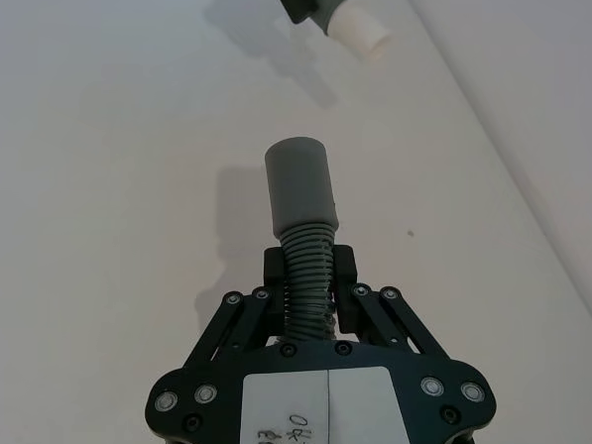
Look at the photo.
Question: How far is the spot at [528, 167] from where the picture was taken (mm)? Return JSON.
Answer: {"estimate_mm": 430}

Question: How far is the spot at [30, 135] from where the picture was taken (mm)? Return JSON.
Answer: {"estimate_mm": 247}

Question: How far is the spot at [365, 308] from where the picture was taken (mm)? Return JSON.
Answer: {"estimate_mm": 144}

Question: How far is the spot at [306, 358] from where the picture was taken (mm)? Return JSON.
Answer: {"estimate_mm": 118}

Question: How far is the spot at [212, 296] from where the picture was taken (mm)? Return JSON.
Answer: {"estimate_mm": 242}

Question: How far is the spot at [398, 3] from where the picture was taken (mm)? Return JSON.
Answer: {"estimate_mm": 433}

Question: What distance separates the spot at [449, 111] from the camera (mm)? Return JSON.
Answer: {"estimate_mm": 394}

